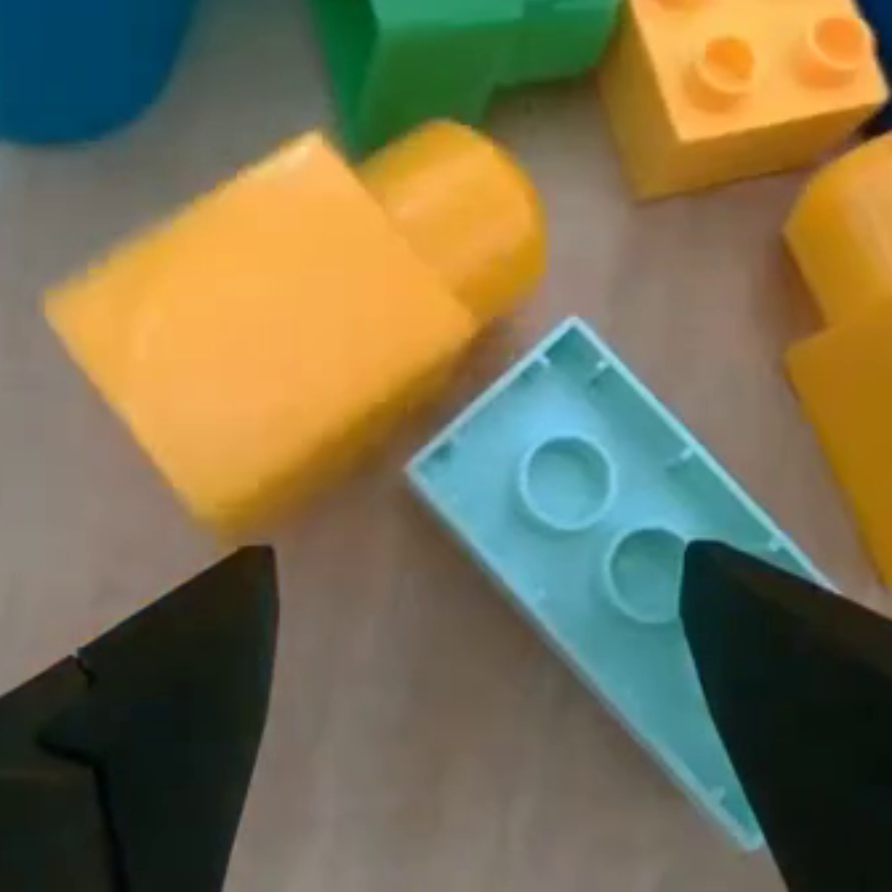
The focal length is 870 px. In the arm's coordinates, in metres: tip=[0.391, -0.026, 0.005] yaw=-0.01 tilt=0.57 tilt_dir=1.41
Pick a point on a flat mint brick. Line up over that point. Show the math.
Flat mint brick: at (603, 560)
Going straight down, the gripper lands at: (458, 577)
Offset right in the picture ~ 0.017 m
Offset up in the picture ~ 0.001 m
Picture right, in the arm's axes = (cos(yaw), sin(yaw)) = (cos(-0.01), sin(-0.01)) = (1.000, -0.010)
Picture up, in the arm's axes = (-sin(yaw), cos(yaw)) = (0.010, 1.000)
Move = offset right * picture right + offset up * picture up = 0.017 * (1.000, -0.010) + 0.001 * (0.010, 1.000) = (0.017, 0.001) m
New position = tip + move = (0.391, -0.026) + (0.017, 0.001) = (0.408, -0.025) m
Distance to move = sqrt(0.017**2 + 0.001**2) = 0.017 m
Lined up before moving (within 0.02 m)? 0.017 < 0.02, so yes
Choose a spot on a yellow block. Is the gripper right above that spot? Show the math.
Yellow block: at (294, 320)
Going straight down, the gripper lands at: (458, 577)
Offset right in the picture ~ -0.023 m
Offset up in the picture ~ 0.028 m
Picture right, in the arm's axes = (cos(yaw), sin(yaw)) = (cos(-0.01), sin(-0.01)) = (1.000, -0.010)
Picture up, in the arm's axes = (-sin(yaw), cos(yaw)) = (0.010, 1.000)
Move = offset right * picture right + offset up * picture up = -0.023 * (1.000, -0.010) + 0.028 * (0.010, 1.000) = (-0.023, 0.028) m
New position = tip + move = (0.391, -0.026) + (-0.023, 0.028) = (0.368, 0.002) m
Distance to move = sqrt((-0.023)**2 + 0.028**2) = 0.036 m
Lined up (within 0.02 m)? 0.036 >= 0.02, so no
